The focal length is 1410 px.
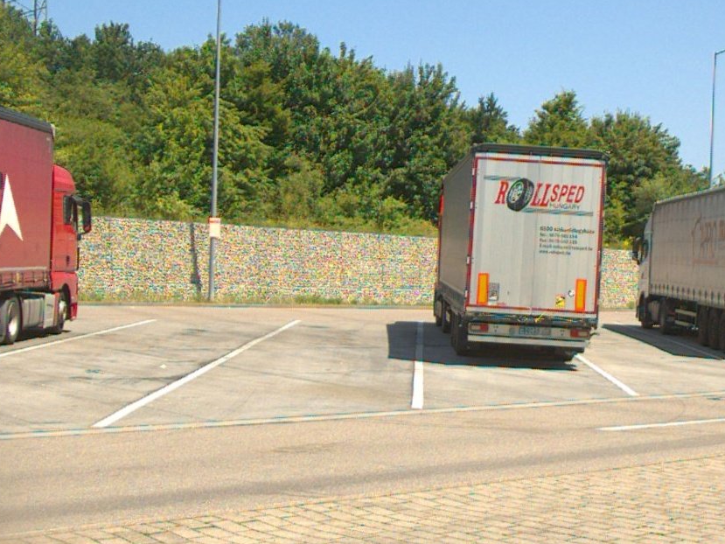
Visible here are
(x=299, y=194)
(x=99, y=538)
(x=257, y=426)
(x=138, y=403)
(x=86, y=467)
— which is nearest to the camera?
(x=99, y=538)

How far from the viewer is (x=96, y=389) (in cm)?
1956

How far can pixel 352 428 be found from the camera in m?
15.7

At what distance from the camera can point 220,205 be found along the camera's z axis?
2067 inches

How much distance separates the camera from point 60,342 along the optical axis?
2786 cm

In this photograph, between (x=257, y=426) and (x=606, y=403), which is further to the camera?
(x=606, y=403)

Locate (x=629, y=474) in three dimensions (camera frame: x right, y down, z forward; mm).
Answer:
(2058, 1486, 10765)

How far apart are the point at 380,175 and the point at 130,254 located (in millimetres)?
14851

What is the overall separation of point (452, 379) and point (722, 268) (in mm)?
13694

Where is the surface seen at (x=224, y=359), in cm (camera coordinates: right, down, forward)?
(-246, 149, 2540)

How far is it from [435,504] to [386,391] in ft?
38.8

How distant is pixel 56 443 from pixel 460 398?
779 centimetres

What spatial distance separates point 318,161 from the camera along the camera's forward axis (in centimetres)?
5699

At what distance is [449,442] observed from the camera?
47.1ft

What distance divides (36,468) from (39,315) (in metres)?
16.7

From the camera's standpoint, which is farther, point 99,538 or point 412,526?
point 412,526

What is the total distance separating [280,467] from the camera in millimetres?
12070

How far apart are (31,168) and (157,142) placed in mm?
25150

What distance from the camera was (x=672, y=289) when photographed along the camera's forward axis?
41.1 meters

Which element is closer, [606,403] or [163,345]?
[606,403]

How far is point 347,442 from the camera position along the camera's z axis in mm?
14188

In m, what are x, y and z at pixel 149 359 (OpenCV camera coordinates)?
(-3.67, 1.45, 24.70)

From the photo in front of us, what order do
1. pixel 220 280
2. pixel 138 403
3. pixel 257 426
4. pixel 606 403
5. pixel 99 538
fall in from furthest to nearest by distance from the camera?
pixel 220 280
pixel 606 403
pixel 138 403
pixel 257 426
pixel 99 538
